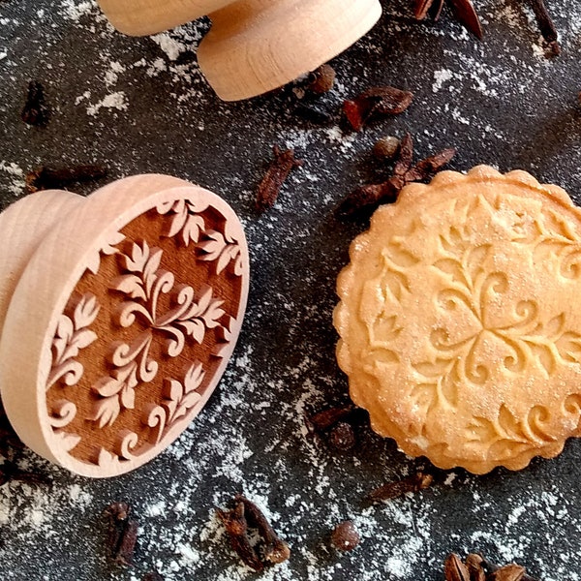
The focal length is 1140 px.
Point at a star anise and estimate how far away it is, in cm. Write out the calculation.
Pixel: (395, 180)
Edges: (337, 215), (453, 148)
Span in the image = √((453 - 337)² + (215 - 148)²) = 134 px
Actual span ≈ 3.0 cm
Depth = focal length × actual span / span in the image = 1140 × 3.0 / 134 = 25.5 cm
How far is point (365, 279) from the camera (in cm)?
24.6
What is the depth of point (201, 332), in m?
0.244
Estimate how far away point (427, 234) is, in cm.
24.3
